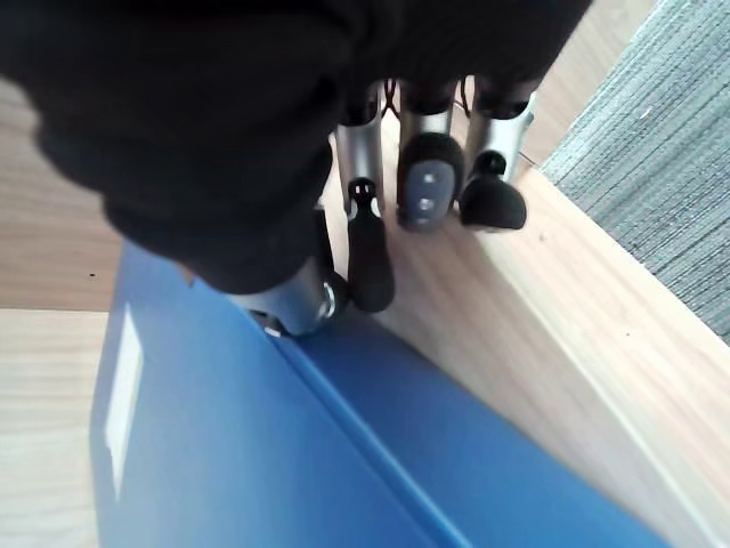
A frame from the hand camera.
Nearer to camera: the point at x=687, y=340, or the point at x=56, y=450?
the point at x=687, y=340
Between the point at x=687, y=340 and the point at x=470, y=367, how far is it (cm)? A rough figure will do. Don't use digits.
seven centimetres
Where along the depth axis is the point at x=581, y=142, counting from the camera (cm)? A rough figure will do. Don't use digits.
seventy centimetres
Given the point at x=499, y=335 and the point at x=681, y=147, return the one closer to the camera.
the point at x=499, y=335
